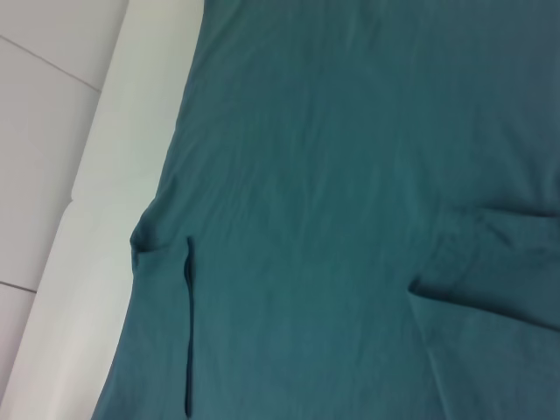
Need depth of the spot at pixel (54, 108) from the camera.
93.3 cm
From this vantage point, how far off is the tiled floor located at (35, 131)?
90.6 cm
Is the spot at pixel (199, 136) more than 130 cm from where the picture was taken?
no
Can you measure the spot at pixel (199, 136) to the tiled floor located at (35, 131)?
42.3 cm
Which lies at a shorter distance from the camera: the spot at pixel (419, 387) or the spot at pixel (87, 76)?
the spot at pixel (419, 387)
Can you tell how far the spot at pixel (293, 145) is from the camera?
49.3 cm
